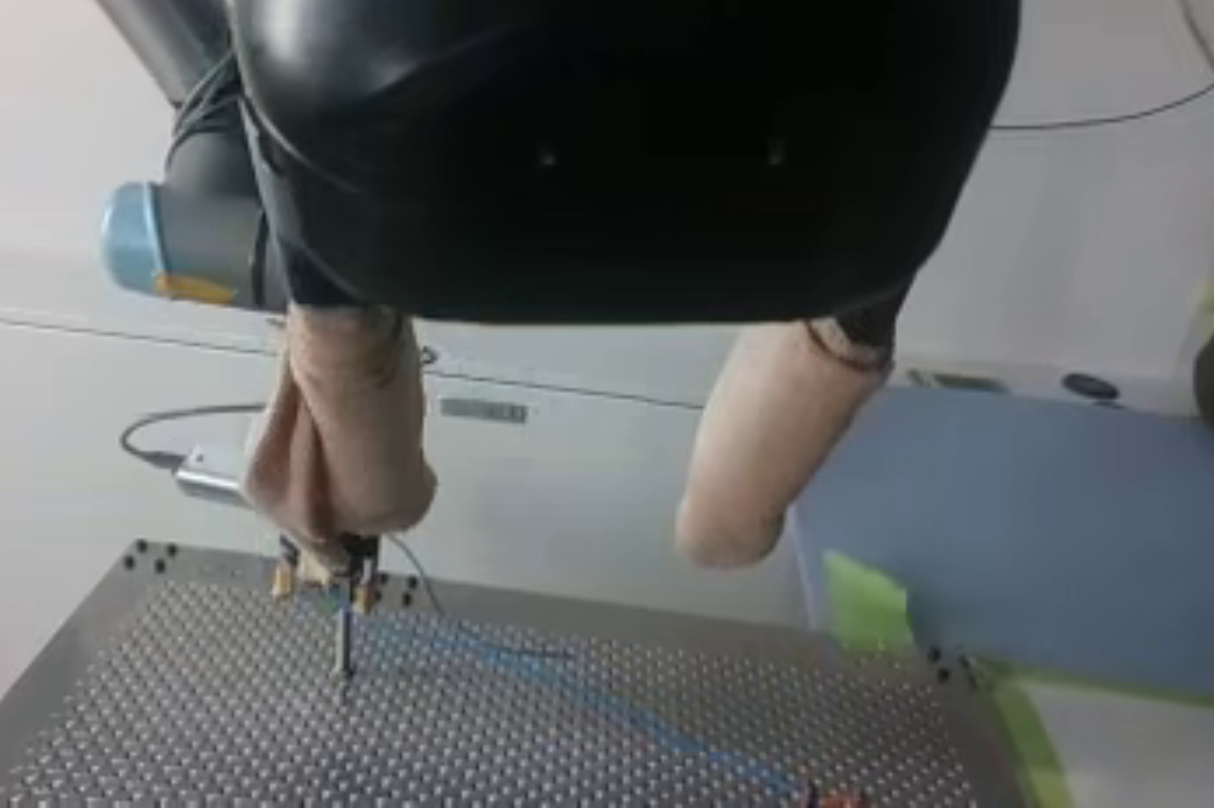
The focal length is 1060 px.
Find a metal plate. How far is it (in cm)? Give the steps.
Position in the image: (180, 704)
Edges: (26, 675), (960, 678)
Apparent size = √((960 - 26)² + (678 - 675)²) = 934 px
Actual size ≈ 81.5 cm
Depth = focal length · actual size / apparent size = 1060 · 81.5 / 934 = 92.5 cm
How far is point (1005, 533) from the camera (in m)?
1.186
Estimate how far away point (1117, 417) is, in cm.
138.5
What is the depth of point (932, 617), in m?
1.070
